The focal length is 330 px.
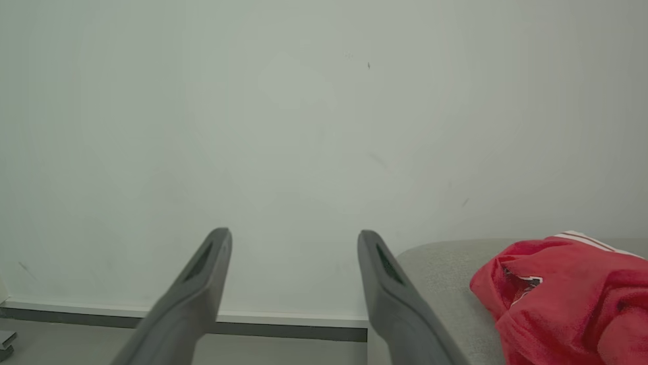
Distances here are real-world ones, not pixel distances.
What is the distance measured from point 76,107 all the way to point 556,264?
0.800 metres

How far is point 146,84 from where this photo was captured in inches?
23.35

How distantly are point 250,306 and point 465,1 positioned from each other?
715mm

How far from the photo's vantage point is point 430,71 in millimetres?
556

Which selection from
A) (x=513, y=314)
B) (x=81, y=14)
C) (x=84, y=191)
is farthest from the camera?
(x=84, y=191)

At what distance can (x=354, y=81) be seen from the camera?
22.40 inches

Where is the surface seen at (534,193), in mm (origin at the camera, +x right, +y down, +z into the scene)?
(376, 21, 602)

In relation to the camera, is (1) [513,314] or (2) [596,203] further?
(2) [596,203]

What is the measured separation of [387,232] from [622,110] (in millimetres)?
427

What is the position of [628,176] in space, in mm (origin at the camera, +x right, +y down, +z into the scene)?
(525, -10, 577)

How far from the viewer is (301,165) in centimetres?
61.8

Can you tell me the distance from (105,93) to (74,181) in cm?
21.9

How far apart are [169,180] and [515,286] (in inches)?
24.28

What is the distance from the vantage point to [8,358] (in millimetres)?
663

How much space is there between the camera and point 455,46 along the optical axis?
21.36 inches

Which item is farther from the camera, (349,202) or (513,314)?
(349,202)

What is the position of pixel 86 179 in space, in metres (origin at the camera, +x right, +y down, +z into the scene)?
(-0.518, -0.010, 0.657)

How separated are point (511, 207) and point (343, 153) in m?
0.326

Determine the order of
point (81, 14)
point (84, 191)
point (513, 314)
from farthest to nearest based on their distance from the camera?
point (84, 191) → point (81, 14) → point (513, 314)

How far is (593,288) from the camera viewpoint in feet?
0.697

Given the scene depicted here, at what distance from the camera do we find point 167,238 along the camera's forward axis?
68.6cm

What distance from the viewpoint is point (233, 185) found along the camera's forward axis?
638mm

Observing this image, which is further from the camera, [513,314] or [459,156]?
[459,156]
